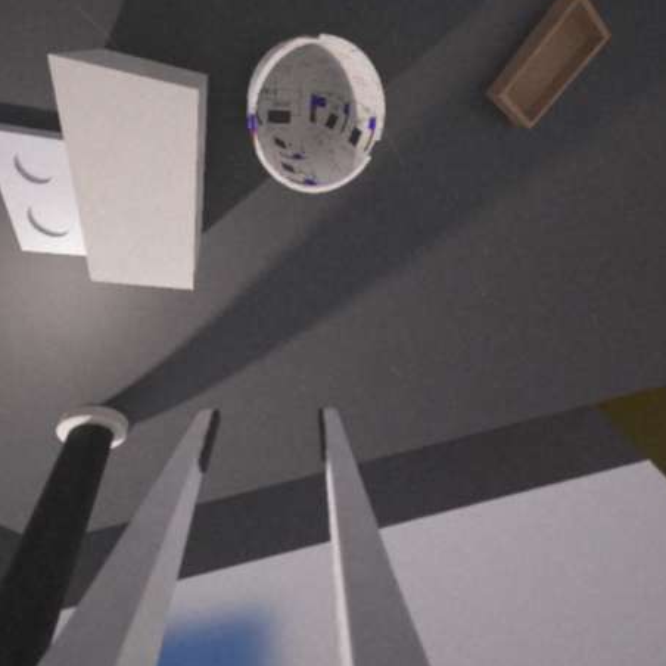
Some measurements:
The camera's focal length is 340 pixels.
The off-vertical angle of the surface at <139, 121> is 90°.
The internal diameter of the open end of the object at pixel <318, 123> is 3.1 inches.
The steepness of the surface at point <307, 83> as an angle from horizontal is 0°.
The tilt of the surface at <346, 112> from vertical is 4°.
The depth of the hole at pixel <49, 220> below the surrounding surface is 0.2 inches.
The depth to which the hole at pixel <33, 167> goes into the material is 0.2 inches.
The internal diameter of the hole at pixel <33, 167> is 1.0 inches.
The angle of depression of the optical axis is 45°.
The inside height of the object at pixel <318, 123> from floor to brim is 4.1 inches.
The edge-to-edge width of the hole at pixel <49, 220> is 1.3 inches.
